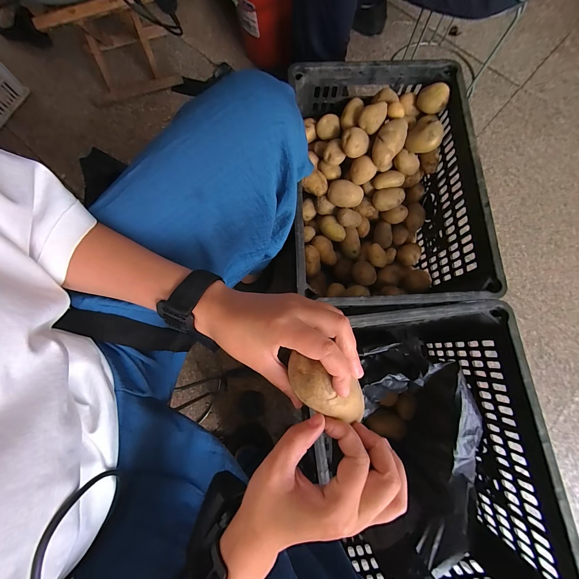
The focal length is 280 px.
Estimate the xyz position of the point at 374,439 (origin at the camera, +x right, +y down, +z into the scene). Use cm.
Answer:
(6.4, 11.3, 20.8)

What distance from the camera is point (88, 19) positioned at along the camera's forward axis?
2.130 ft

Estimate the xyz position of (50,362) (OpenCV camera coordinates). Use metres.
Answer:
(-0.184, 0.056, 0.213)

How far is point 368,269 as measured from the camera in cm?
65.1

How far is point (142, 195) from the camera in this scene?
28.6 centimetres

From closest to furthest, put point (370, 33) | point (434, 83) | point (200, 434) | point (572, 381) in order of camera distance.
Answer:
1. point (200, 434)
2. point (434, 83)
3. point (572, 381)
4. point (370, 33)

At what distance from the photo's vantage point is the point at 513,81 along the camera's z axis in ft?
2.926

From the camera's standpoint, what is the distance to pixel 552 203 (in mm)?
793

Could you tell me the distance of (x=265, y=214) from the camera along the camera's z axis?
35.4 centimetres

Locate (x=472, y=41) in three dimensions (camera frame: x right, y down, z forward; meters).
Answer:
(0.616, -0.836, 0.932)

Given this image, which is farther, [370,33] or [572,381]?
[370,33]

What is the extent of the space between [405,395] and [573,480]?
0.442 meters

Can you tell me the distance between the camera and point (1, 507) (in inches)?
5.83

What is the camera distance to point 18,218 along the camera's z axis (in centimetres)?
21.1

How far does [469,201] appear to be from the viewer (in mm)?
513

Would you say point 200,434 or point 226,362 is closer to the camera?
point 200,434

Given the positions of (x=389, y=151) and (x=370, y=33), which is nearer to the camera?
(x=389, y=151)

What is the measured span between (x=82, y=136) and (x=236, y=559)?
1089 millimetres

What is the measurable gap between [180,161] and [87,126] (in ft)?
2.746

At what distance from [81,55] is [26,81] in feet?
0.621

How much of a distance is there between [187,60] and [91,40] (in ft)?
0.842

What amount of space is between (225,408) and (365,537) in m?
0.412

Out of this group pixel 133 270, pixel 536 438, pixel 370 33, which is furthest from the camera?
pixel 370 33
